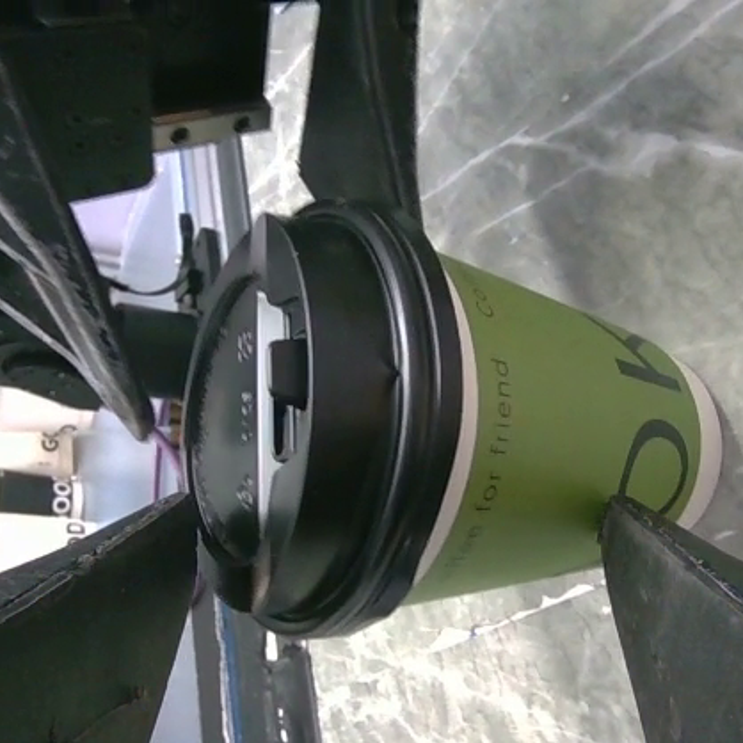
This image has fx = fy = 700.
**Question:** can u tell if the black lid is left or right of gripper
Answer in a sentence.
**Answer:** Relative to the end effector, the black lid falls on the left.

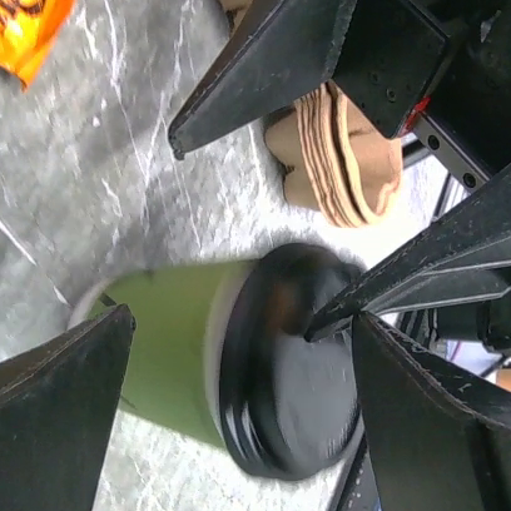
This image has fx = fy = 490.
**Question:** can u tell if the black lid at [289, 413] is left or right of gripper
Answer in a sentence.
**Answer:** Relative to the end effector, the black lid at [289, 413] falls on the right.

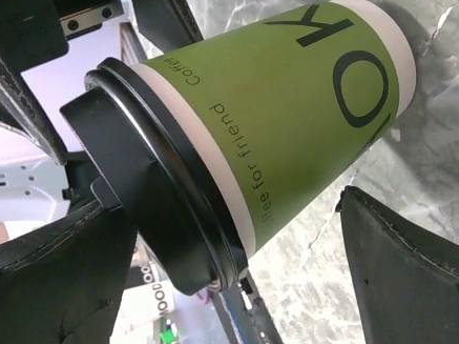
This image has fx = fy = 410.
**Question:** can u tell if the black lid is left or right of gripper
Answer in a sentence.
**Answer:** Relative to the end effector, the black lid falls on the left.

